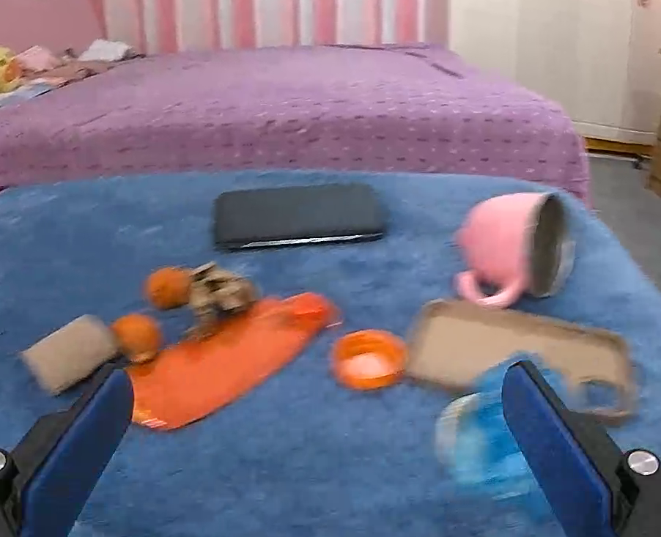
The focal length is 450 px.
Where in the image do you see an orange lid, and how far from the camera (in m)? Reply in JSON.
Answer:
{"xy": [369, 359], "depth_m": 0.266}

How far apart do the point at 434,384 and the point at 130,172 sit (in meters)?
0.98

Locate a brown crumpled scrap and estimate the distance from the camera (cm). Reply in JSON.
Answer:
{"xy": [220, 291], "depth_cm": 28.9}

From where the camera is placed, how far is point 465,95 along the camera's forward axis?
3.431ft

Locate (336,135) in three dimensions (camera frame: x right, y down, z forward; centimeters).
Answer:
(1.5, -29.6, 98.0)

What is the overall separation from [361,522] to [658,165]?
7.960ft

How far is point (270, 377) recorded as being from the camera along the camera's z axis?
10.30 inches

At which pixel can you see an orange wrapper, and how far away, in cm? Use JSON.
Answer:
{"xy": [220, 370], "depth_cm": 26.5}

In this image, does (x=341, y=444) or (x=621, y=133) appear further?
(x=621, y=133)

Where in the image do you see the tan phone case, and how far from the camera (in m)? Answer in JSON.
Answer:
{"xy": [472, 343], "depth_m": 0.281}

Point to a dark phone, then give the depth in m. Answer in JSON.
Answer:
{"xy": [300, 216], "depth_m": 0.401}

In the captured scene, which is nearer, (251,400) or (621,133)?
(251,400)

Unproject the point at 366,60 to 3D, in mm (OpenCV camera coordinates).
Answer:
(147, -829, 1676)

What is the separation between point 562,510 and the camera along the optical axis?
0.07 m

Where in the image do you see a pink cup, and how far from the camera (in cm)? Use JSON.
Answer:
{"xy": [517, 256], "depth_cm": 29.5}

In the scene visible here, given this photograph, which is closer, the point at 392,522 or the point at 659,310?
the point at 392,522

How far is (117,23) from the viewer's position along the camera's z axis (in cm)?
249.4

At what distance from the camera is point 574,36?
2.03m

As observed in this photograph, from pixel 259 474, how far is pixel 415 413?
90 millimetres

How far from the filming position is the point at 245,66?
1.57m

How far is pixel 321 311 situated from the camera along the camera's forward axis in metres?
0.30

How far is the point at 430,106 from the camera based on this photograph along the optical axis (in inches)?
38.81

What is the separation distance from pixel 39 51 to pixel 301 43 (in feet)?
5.27
